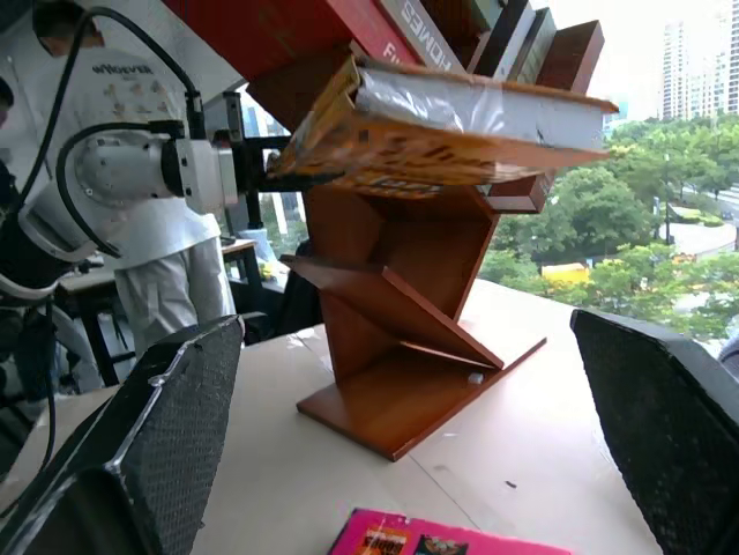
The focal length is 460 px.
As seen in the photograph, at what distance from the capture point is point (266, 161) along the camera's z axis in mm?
356

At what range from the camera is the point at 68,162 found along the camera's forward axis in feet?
1.149

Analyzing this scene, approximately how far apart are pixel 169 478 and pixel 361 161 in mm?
228

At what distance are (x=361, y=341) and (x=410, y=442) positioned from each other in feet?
0.552

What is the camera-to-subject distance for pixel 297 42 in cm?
33.7

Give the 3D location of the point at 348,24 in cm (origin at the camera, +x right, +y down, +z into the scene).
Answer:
(-1.0, -16.8, 30.1)

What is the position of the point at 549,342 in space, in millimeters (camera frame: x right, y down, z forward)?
(239, 84, 583)

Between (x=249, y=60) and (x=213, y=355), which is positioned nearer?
(x=213, y=355)

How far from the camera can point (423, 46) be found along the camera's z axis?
0.356m

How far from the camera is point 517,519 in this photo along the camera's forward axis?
323 millimetres

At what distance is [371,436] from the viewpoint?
438mm

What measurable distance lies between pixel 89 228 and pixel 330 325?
0.265 meters

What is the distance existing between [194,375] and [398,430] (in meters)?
0.393

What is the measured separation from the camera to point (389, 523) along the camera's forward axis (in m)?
0.289

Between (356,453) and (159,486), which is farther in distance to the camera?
(356,453)

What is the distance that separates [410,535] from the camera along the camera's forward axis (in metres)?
0.272

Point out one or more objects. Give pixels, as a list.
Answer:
- book [449, 128]
- white shirt [169, 223]
